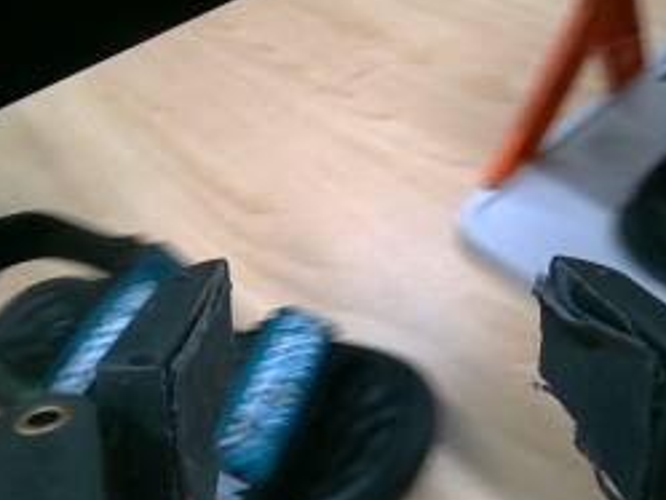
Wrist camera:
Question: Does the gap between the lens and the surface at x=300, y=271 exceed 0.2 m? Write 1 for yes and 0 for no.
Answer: 1

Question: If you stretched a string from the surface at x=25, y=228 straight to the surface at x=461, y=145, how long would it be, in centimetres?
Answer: 22.6

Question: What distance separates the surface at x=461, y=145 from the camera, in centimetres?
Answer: 33.0

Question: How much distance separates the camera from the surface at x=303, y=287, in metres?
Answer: 0.275

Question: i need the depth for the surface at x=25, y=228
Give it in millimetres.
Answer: 204

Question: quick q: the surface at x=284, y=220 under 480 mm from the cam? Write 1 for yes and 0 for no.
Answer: 1

